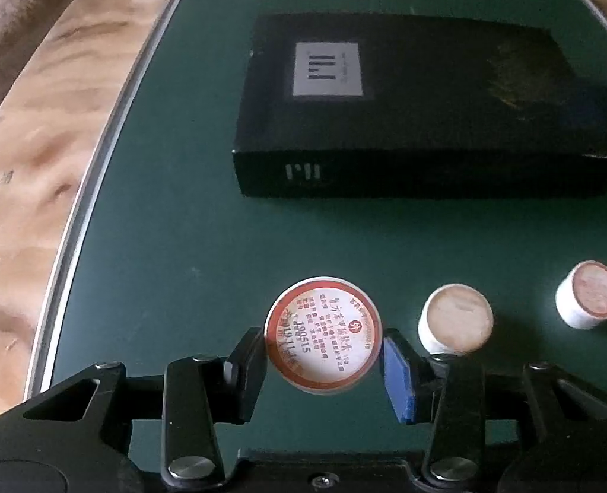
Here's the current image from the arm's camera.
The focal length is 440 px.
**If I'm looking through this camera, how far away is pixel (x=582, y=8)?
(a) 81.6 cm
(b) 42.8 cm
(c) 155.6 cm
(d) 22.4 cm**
(b)

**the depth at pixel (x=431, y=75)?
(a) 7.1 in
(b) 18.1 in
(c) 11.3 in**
(c)

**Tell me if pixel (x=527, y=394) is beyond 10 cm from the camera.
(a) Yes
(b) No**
(b)

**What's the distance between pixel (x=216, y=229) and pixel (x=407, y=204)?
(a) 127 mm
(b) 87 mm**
(a)

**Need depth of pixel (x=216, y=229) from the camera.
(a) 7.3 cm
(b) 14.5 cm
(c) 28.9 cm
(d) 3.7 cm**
(c)

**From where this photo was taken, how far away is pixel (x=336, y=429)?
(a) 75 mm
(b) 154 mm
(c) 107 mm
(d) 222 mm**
(d)

